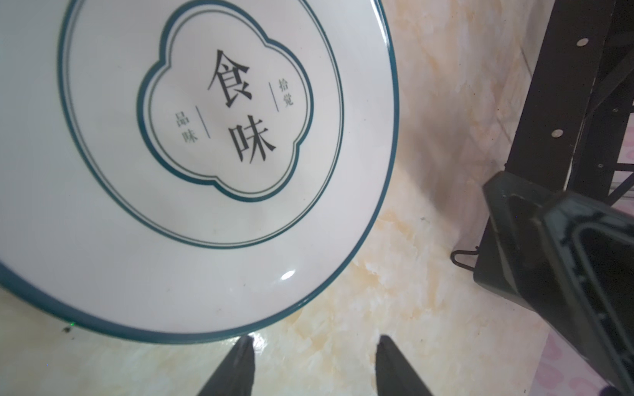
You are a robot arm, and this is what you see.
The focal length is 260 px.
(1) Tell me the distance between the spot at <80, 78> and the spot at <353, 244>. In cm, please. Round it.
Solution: About 15 centimetres, straight-line.
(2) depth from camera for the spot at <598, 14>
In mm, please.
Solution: Its depth is about 266 millimetres.
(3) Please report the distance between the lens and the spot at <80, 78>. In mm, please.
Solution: Around 90 millimetres.
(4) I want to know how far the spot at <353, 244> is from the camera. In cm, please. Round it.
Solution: The spot at <353, 244> sits about 16 centimetres away.
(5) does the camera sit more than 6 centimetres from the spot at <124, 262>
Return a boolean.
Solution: true
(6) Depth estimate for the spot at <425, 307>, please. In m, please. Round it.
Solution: Roughly 0.27 metres from the viewpoint.
